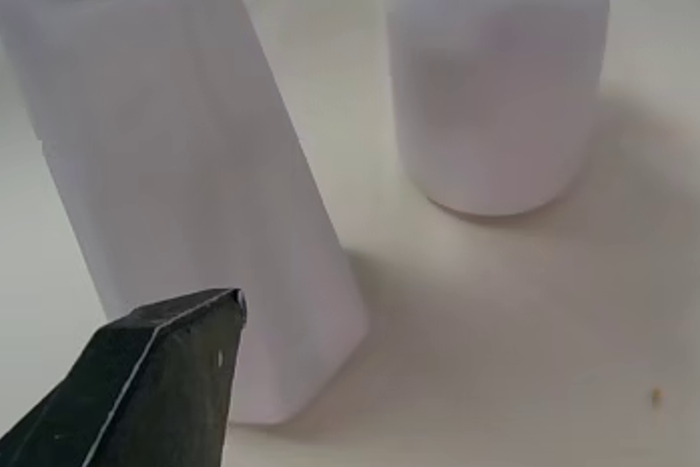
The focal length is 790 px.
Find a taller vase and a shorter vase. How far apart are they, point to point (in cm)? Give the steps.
Taller vase: pixel (169, 137), depth ≈ 16.2 cm
Shorter vase: pixel (496, 57), depth ≈ 23.3 cm
Difference across the image ≈ 8.1 cm
Depth difference = 23.3 - 16.2 = 7.1 cm
Distance = √(difference across the image² + depth difference²) = √(8.1² + 7.1²) = 10.8 cm
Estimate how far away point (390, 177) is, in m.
0.300
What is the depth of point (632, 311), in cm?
26.5
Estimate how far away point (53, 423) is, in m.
0.064
